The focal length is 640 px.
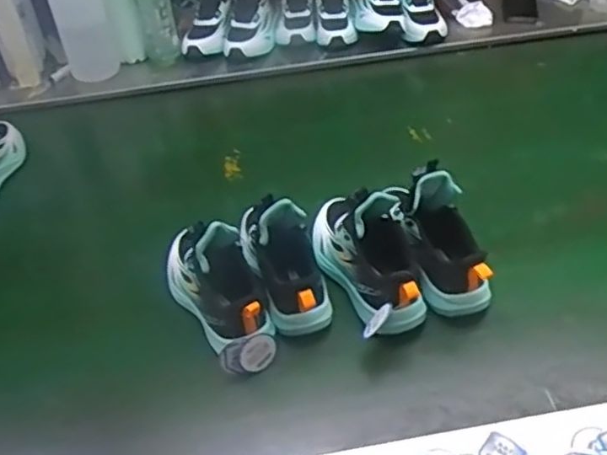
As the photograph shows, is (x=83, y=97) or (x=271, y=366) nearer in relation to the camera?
(x=271, y=366)

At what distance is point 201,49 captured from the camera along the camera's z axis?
1.19 m

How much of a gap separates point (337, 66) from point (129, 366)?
678 millimetres

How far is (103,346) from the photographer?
772mm

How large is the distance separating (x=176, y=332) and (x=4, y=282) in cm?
27.1

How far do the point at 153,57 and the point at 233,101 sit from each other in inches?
8.08

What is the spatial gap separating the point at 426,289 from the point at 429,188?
120mm

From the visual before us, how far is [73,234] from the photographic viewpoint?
93.0cm

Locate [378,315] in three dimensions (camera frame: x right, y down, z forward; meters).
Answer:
(0.081, 0.095, 0.697)

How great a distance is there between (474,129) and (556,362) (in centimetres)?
45.1

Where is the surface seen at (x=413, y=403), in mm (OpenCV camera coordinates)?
(115, 184, 678)

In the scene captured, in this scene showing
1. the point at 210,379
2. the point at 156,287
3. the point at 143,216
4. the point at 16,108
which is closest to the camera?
the point at 210,379

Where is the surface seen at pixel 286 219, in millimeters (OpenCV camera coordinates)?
(-20, -10, 741)

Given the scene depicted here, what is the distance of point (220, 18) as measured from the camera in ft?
3.95

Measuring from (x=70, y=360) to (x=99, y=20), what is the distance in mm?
649

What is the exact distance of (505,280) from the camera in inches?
30.03

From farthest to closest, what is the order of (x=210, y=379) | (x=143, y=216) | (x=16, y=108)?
(x=16, y=108) → (x=143, y=216) → (x=210, y=379)

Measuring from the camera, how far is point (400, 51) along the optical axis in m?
1.18

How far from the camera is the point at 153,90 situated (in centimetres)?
115.0

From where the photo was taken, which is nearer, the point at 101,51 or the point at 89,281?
the point at 89,281

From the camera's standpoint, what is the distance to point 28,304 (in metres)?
0.82

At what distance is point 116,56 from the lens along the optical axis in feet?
3.86

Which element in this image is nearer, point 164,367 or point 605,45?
point 164,367
